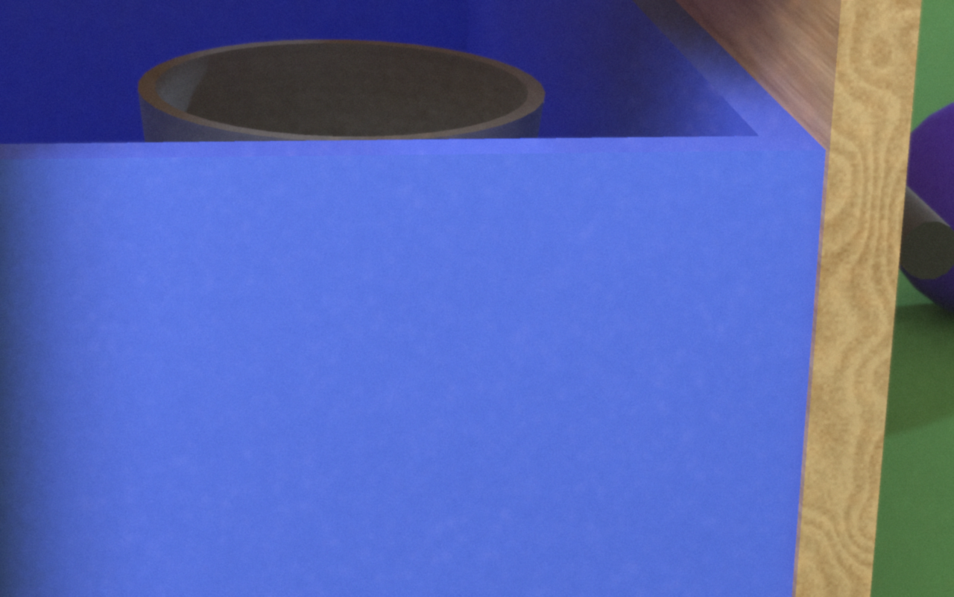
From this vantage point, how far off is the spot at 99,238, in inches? 15.2 inches.
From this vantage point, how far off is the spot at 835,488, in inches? 16.3 inches.
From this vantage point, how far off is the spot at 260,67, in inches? 19.8 inches.
